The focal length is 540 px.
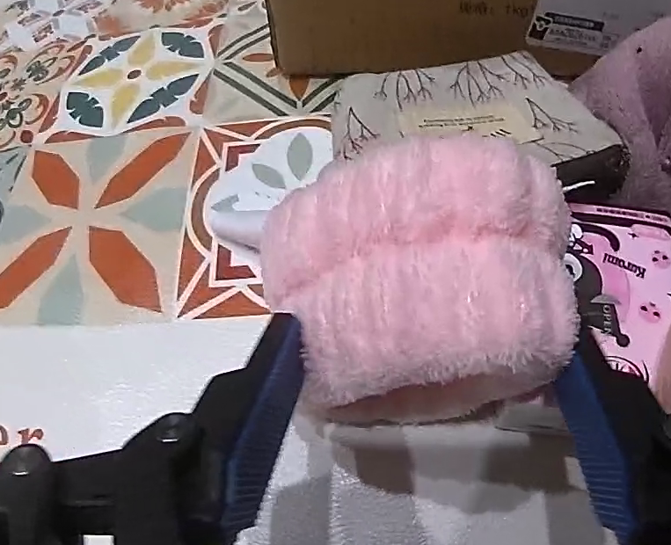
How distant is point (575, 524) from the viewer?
12.6 centimetres

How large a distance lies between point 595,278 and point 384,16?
142 millimetres

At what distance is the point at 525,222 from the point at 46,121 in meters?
0.242

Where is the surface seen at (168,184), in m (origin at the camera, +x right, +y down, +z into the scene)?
(-0.068, -0.033, 0.209)

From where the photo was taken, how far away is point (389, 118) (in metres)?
0.182

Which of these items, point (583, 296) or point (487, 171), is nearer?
point (487, 171)

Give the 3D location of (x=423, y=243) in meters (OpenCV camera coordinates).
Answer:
(0.017, -0.005, 0.101)

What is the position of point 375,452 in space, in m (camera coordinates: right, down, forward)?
(0.010, 0.050, 0.145)

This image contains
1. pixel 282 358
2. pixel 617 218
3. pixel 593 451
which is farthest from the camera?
pixel 617 218

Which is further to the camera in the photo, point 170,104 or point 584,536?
point 170,104

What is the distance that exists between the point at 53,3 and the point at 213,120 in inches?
8.99

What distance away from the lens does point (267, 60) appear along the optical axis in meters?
0.256

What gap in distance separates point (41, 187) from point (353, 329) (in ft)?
0.586

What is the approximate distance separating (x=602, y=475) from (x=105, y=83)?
10.88 inches

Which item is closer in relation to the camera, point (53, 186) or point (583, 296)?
point (583, 296)

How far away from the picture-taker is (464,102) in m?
0.191

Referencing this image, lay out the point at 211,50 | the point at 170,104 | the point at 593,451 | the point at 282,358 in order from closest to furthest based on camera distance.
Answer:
the point at 593,451 → the point at 282,358 → the point at 170,104 → the point at 211,50

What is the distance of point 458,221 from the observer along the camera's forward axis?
0.100 meters

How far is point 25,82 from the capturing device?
267 mm

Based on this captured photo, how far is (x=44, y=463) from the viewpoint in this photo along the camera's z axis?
7.6 cm

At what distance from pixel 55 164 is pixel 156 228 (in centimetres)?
7.3

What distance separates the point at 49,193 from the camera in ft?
0.693

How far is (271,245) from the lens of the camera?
126mm
